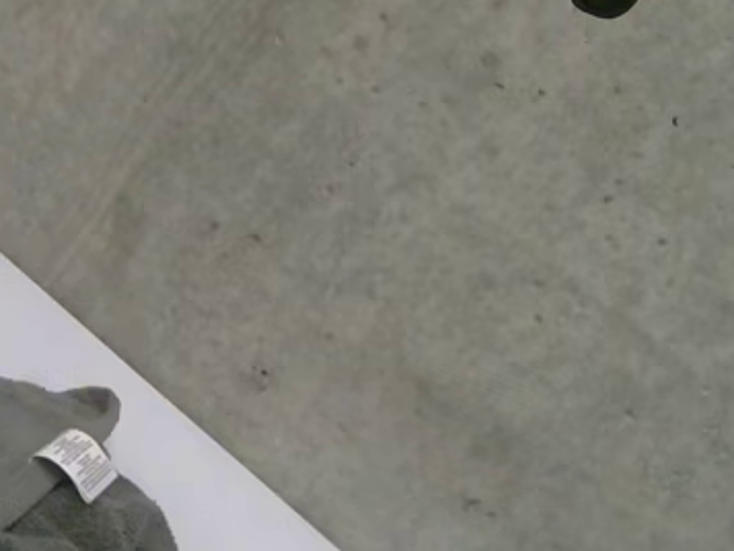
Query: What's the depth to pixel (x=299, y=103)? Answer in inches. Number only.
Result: 26.6
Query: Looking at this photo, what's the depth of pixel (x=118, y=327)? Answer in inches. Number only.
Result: 28.8
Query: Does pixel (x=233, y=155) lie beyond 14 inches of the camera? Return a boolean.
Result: true
